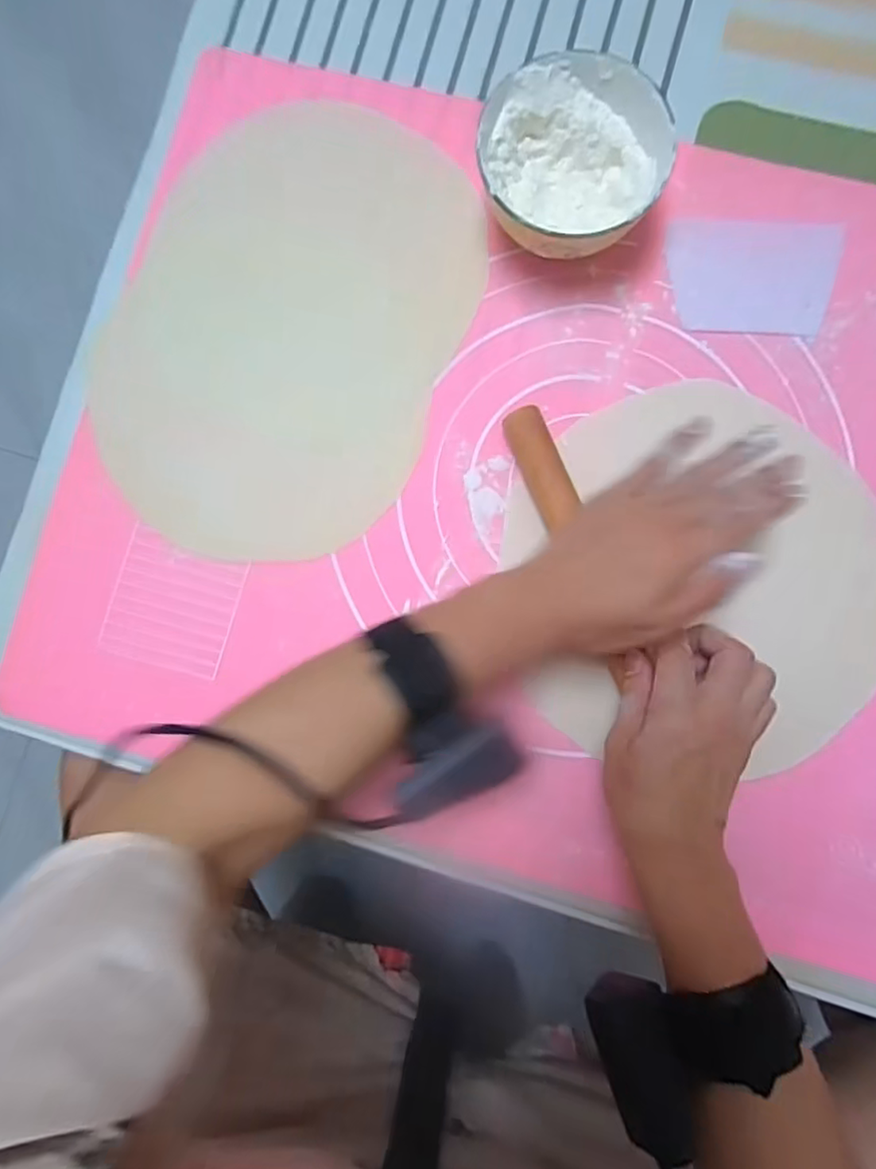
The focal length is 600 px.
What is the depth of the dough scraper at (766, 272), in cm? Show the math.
Opposite edges: (667, 272), (836, 279)
True size ≈ 11.5 cm
Size in pixels = √((836 − 667)² + (279 − 272)²) = 169 px
Distance = focal length × true size ÷ size in pixels = 600 × 11.5 ÷ 169 = 40.8 cm
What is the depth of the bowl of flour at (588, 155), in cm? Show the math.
Opposite edges: (576, 51), (576, 259)
True size ≈ 13.5 cm
Size in pixels = 259 − 51 = 208 px
Distance = focal length × true size ÷ size in pixels = 600 × 13.5 ÷ 208 = 38.9 cm
